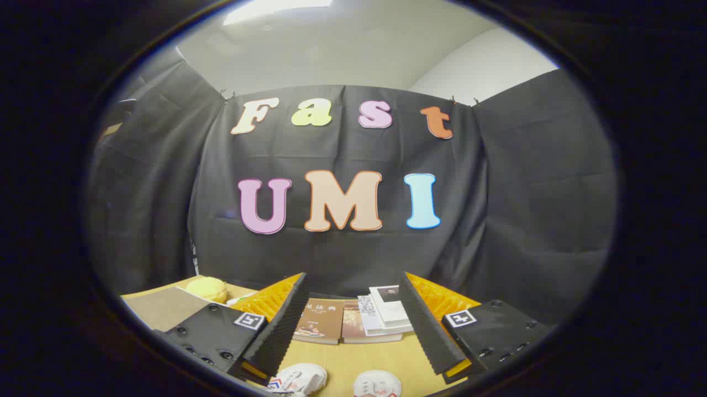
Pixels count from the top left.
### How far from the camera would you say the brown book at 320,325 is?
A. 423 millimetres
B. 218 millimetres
A

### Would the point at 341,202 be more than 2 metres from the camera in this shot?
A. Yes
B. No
B

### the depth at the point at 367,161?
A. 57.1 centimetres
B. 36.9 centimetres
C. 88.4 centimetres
C

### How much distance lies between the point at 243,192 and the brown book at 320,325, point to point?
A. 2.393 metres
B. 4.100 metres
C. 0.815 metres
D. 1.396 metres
C

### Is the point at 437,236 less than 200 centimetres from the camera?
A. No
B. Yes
B

